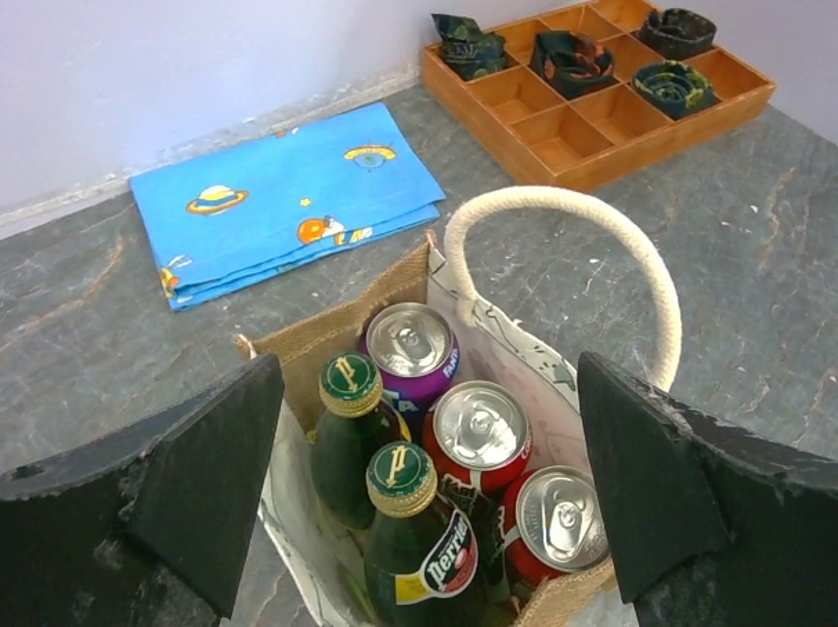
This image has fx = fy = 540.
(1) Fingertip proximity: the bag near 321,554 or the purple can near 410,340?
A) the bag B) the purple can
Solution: B
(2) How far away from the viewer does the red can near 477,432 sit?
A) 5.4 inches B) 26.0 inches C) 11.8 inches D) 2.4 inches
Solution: C
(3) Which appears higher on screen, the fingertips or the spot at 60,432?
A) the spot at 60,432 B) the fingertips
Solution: B
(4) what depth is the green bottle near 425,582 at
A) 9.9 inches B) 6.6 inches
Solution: A
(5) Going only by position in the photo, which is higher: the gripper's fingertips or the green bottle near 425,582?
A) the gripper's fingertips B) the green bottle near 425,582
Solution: A
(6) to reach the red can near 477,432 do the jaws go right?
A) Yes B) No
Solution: A
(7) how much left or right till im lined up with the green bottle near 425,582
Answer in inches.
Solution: 0.1 inches to the left
